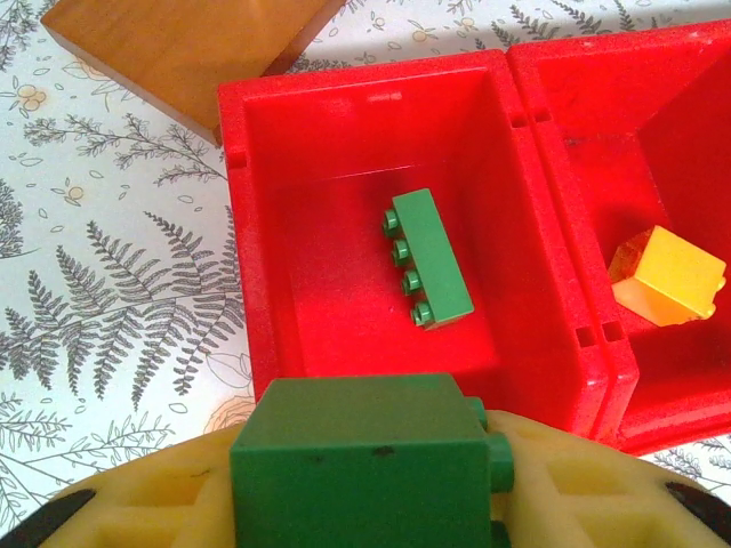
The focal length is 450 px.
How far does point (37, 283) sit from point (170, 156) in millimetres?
95

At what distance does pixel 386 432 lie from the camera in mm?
67

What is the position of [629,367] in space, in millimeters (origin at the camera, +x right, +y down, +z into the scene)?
(92, 32, 155)

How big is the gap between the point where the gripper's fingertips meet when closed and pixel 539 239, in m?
0.108

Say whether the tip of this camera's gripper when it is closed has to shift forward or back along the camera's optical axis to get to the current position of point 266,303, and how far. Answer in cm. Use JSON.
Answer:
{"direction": "forward", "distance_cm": 5.9}

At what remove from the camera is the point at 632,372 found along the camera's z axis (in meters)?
0.155

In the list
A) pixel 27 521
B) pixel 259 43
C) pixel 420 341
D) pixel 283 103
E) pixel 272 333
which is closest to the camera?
pixel 27 521

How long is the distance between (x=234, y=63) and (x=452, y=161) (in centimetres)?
13.4

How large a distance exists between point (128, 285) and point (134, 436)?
7.5 cm

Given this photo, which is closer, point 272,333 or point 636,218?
point 272,333

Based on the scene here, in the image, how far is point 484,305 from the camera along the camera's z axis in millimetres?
233

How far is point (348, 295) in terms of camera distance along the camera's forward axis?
23.2 cm

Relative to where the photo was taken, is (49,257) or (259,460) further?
(49,257)

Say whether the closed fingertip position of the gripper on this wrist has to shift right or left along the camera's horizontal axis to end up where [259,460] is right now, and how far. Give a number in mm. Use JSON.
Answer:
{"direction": "left", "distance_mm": 17}

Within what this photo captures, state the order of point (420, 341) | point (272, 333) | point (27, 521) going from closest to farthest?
point (27, 521), point (272, 333), point (420, 341)

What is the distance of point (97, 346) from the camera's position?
221 millimetres

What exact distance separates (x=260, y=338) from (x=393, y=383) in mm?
75

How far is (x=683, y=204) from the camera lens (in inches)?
9.59

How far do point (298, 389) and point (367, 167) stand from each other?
0.177 metres

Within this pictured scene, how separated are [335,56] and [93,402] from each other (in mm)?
234

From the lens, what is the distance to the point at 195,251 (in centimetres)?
23.7

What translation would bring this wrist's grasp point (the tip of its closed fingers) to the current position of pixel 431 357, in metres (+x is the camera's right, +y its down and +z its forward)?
(0.030, 0.008, 0.134)

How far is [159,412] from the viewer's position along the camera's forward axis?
216 millimetres

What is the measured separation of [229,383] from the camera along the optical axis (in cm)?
22.1

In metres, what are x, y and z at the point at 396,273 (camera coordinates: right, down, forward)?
(0.015, -0.001, 0.236)

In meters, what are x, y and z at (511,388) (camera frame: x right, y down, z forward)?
(0.070, 0.056, 0.219)

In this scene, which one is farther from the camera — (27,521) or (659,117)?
(659,117)
